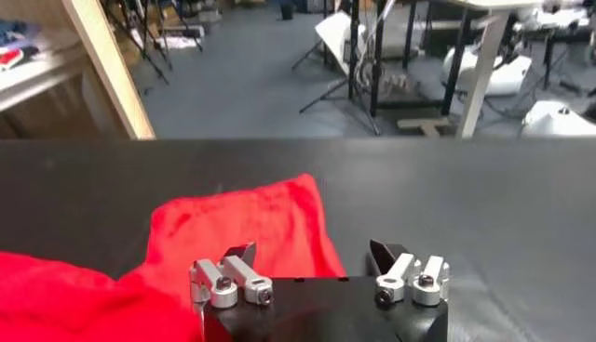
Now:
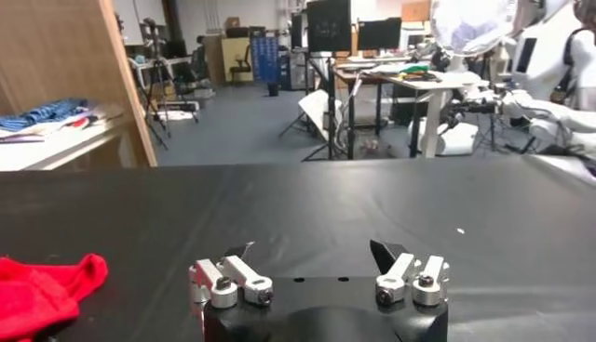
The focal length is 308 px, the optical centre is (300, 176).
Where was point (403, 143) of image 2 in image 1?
[436, 80]
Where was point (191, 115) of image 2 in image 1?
[194, 43]
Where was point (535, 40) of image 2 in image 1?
out of view
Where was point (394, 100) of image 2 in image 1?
[427, 25]
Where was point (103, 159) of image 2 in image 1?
[66, 104]
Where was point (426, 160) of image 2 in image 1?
[539, 143]
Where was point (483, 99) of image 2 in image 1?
[573, 25]
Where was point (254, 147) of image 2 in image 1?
[264, 81]
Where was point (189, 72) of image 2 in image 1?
out of view
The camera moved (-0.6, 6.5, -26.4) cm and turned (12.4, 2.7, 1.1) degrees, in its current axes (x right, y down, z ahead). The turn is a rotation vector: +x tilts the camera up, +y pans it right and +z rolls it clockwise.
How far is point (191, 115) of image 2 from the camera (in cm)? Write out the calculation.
In image 1: (194, 43)
Lens distortion: small
Corrected for the turn = (194, 43) rotated by (-12.4, -2.7, -1.1) degrees = (183, 117)
Shift in x = 183 - 191 = -8 px, too small to triangulate
Estimated depth ~ 445.1 cm
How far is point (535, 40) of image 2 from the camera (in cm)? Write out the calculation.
In image 1: out of view, so can't triangulate
Estimated depth ~ 147.4 cm
